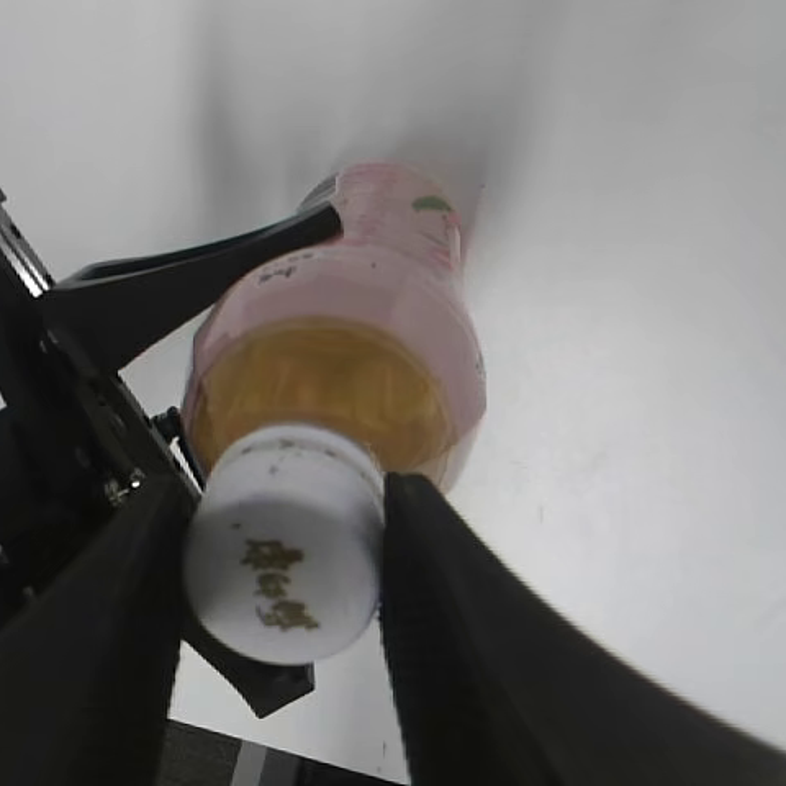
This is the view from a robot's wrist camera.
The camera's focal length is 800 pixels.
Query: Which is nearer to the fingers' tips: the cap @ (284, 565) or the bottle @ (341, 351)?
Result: The cap.
